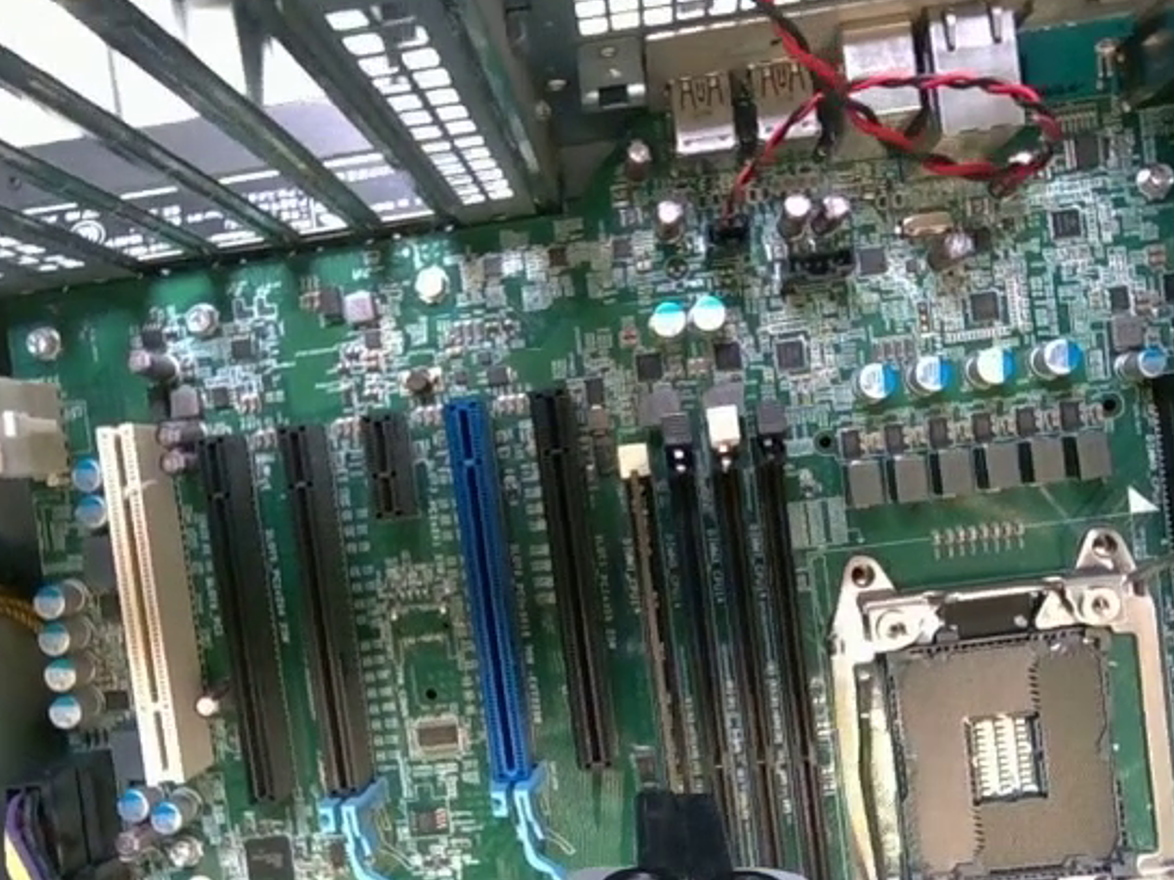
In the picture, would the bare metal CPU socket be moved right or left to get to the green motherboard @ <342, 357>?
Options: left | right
left
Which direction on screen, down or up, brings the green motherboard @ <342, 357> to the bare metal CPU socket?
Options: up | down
down
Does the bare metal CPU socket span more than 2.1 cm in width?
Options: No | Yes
Yes
